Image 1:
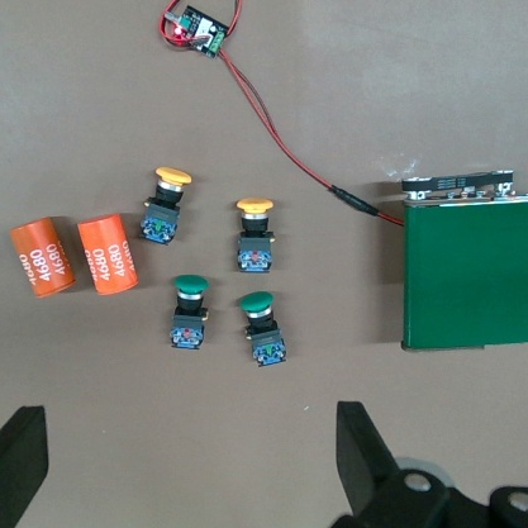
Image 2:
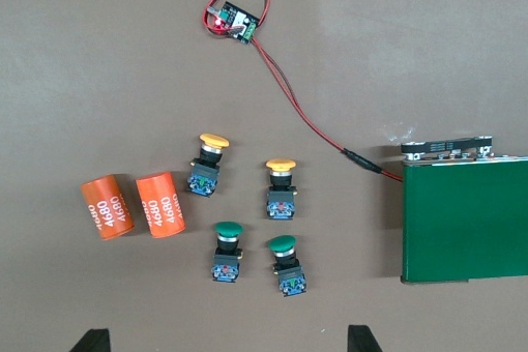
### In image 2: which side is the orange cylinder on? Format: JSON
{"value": "left"}

